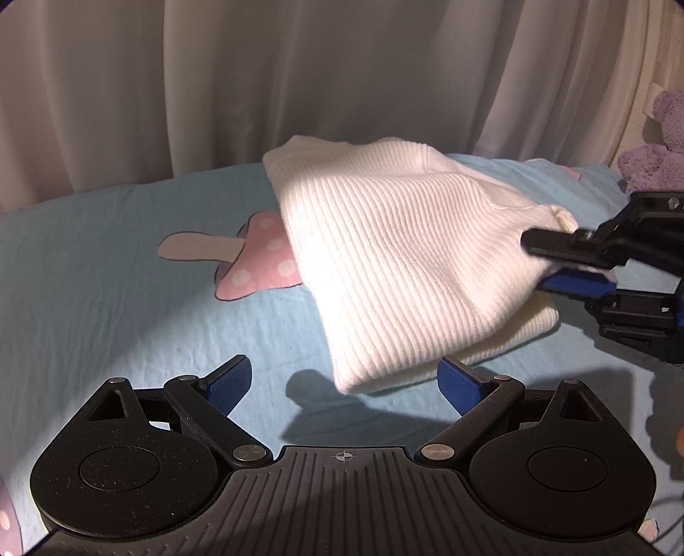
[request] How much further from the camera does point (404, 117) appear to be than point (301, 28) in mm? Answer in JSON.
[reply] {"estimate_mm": 141}
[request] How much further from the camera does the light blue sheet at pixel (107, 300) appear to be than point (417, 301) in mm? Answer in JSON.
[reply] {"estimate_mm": 39}
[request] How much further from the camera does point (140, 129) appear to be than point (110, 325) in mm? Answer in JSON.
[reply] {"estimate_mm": 135}
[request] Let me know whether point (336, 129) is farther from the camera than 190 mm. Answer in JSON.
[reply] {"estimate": true}
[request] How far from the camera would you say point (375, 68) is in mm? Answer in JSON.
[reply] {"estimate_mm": 374}
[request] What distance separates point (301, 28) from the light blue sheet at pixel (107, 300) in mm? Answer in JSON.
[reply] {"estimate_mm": 374}
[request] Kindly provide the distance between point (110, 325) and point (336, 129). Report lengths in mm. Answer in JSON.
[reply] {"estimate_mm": 396}
